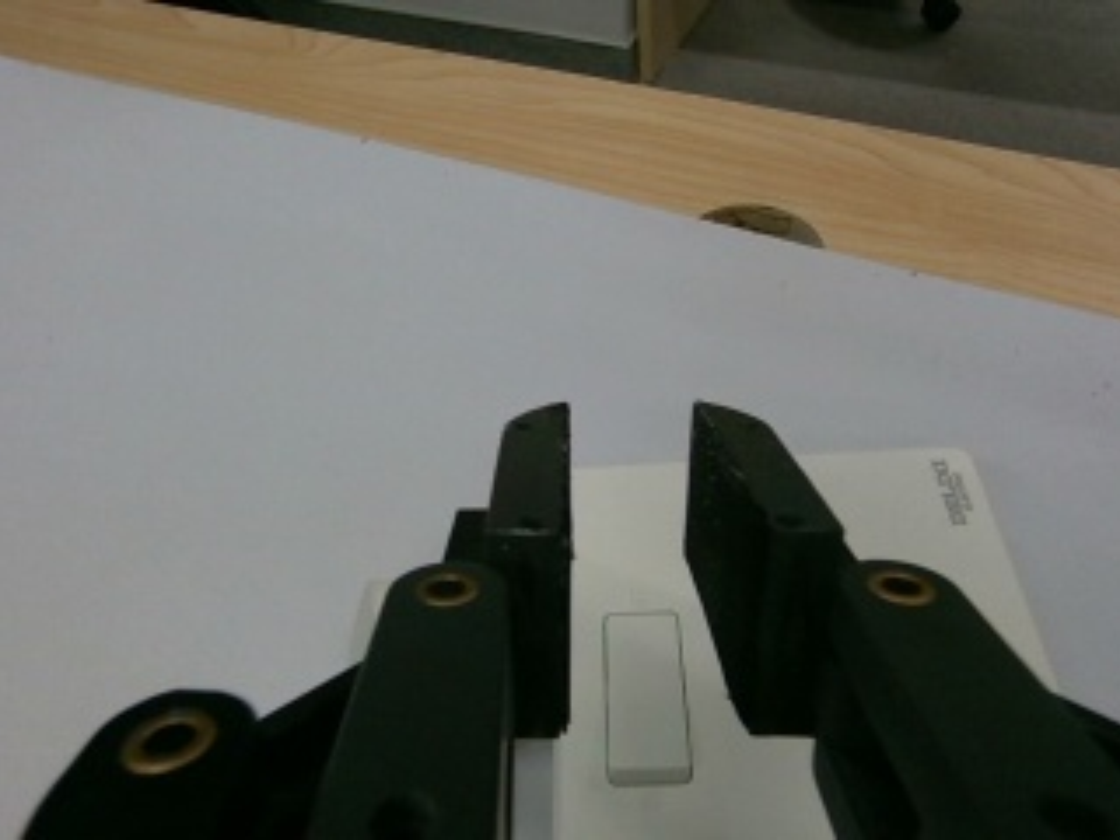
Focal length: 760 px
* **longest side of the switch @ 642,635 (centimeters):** 2.9
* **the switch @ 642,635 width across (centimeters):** 1.3
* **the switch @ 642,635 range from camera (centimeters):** 13.9
